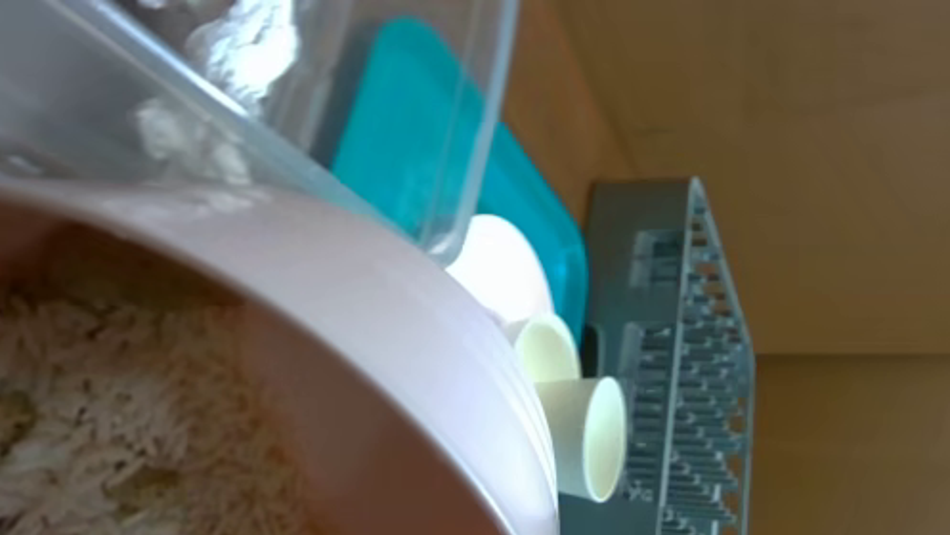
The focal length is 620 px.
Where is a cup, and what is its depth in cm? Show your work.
Position in the image: (582, 402)
Edges: (579, 380), (594, 499)
Span in pixels = √((594 - 579)² + (499 - 380)²) = 120 px
Actual span ≈ 7.2 cm
Distance from the camera = focal length × actual span / span in pixels = 620 × 7.2 / 120 = 37.2 cm
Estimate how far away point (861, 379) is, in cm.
116.1
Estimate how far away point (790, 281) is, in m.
0.946
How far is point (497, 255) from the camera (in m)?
0.418
